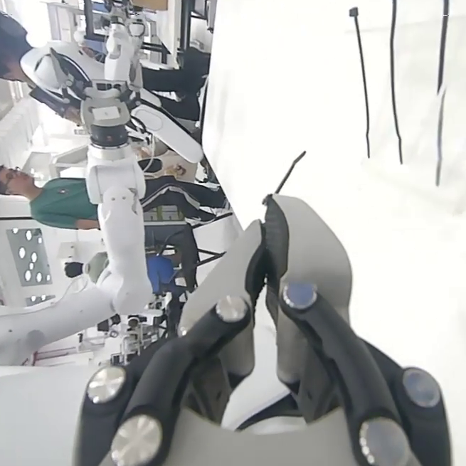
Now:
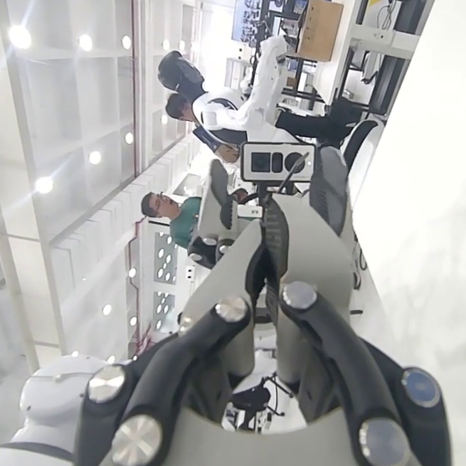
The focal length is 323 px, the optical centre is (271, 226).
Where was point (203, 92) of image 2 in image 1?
[29, 47]
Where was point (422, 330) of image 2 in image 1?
[240, 194]
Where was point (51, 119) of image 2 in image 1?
out of view
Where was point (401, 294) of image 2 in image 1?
[230, 181]
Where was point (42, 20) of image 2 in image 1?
out of view
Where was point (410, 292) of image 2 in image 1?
[233, 176]
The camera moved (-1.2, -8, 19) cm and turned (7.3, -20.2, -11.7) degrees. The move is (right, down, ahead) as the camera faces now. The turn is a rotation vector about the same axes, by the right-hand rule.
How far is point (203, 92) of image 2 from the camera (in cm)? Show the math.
Same point in image 1: (29, 47)
Lens distortion: too large to triangulate
Depth by eye ≈ 173.1 cm
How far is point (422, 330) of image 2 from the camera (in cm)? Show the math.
Same point in image 1: (240, 194)
Lens distortion: small
Corrected for the turn = (240, 194) rotated by (-7.3, 20.2, 11.7) degrees = (358, 241)
Parallax in y = 241 − 330 = -89 px
Pixels from centre = 241 − 226 = 15 px
Depth = (focal length × move down − pixels from centre × move ahead) ÷ parallax = (323 × (-8) − 15 × 19) ÷ (-89) = (-2584 − 285) ÷ (-89) = -2869 ÷ (-89) = 32.2 cm
